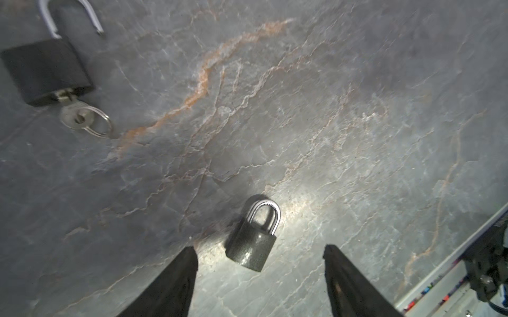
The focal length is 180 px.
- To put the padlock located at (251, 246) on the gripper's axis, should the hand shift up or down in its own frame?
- Down.
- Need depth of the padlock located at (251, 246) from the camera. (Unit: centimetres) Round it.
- 14 cm.
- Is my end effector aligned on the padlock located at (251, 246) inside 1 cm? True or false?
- False.
